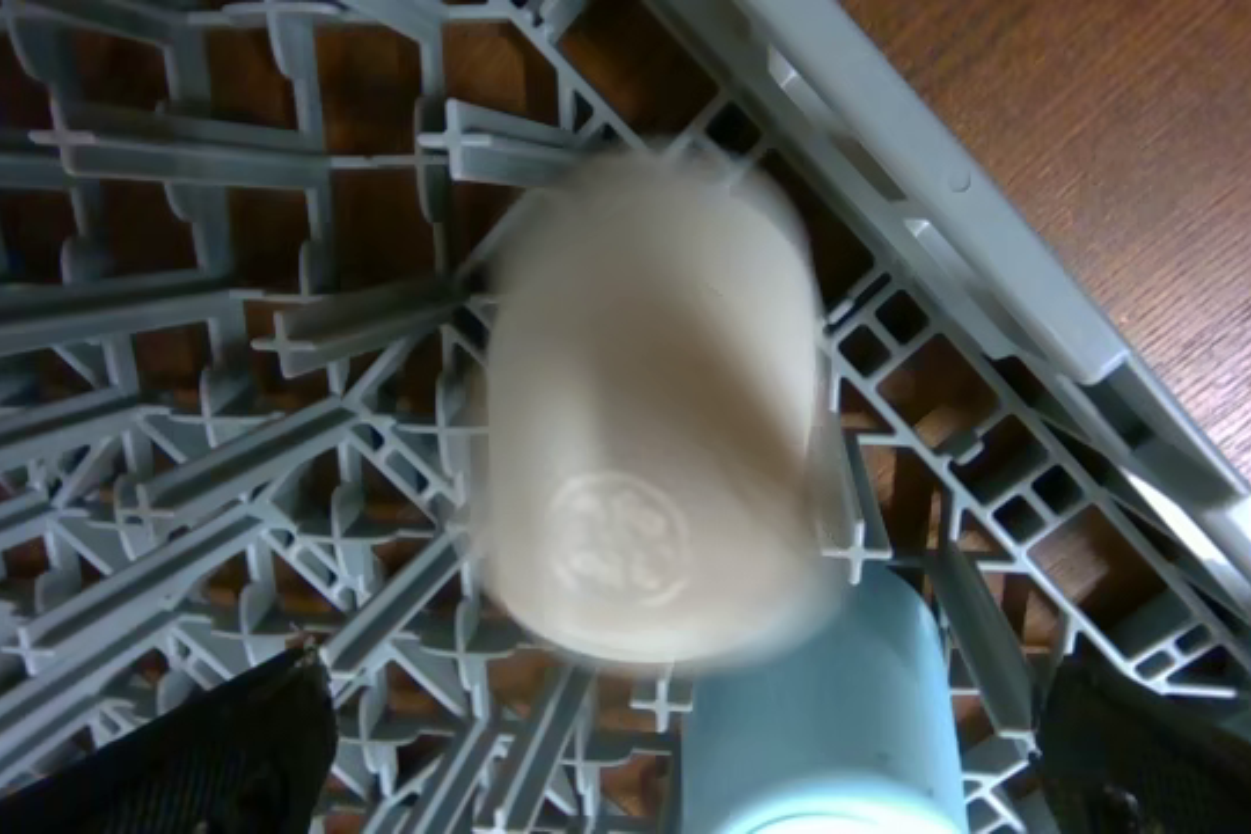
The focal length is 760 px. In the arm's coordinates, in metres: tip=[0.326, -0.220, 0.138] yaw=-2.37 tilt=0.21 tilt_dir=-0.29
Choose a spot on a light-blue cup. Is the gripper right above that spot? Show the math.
Light-blue cup: at (821, 705)
Spot straight below the gripper: (712, 546)
Gap right in the image ≈ 0.022 m
Gap up in the image ≈ -0.039 m
Image right, in the arm's axes = (cos(yaw), sin(yaw)) = (cos(-2.37), sin(-2.37)) = (-0.717, -0.697)
Image up, in the arm's axes = (-sin(yaw), cos(yaw)) = (0.697, -0.717)
Move = gap right × image right + gap up × image up = 0.022 × (-0.717, -0.697) + (-0.039) × (0.697, -0.717) = (-0.043, 0.013) m
Target = tip + move = (0.326, -0.220) + (-0.043, 0.013) = (0.283, -0.207) m
Distance to move = √((-0.043)² + 0.013²) = 0.045 m
Lined up (within 0.02 m)? 0.045 ≥ 0.02, so no
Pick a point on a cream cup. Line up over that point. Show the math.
Cream cup: at (649, 418)
Spot straight below the gripper: (712, 546)
Gap right in the image ≈ -0.011 m
Gap up in the image ≈ 0.025 m
Image right, in the arm's axes = (cos(yaw), sin(yaw)) = (cos(-2.37), sin(-2.37)) = (-0.717, -0.697)
Image up, in the arm's axes = (-sin(yaw), cos(yaw)) = (0.697, -0.717)
Move = gap right × image right + gap up × image up = -0.011 × (-0.717, -0.697) + 0.025 × (0.697, -0.717) = (0.025, -0.010) m
Target = tip + move = (0.326, -0.220) + (0.025, -0.010) = (0.351, -0.230) m
Distance to move = √(0.025² + (-0.010)²) = 0.027 m
Lined up before the move (within 0.02 m)? 0.027 ≥ 0.02, so no
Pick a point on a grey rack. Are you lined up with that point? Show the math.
Grey rack: at (163, 348)
Spot straight below the gripper: (712, 546)
Gap right in the image ≈ -0.185 m
Gap up in the image ≈ 0.018 m
Image right, in the arm's axes = (cos(yaw), sin(yaw)) = (cos(-2.37), sin(-2.37)) = (-0.717, -0.697)
Image up, in the arm's axes = (-sin(yaw), cos(yaw)) = (0.697, -0.717)
Move = gap right × image right + gap up × image up = -0.185 × (-0.717, -0.697) + 0.018 × (0.697, -0.717) = (0.145, 0.116) m
Target = tip + move = (0.326, -0.220) + (0.145, 0.116) = (0.471, -0.104) m
Distance to move = √(0.145² + 0.116²) = 0.186 m
Lined up (within 0.02 m)? 0.186 ≥ 0.02, so no
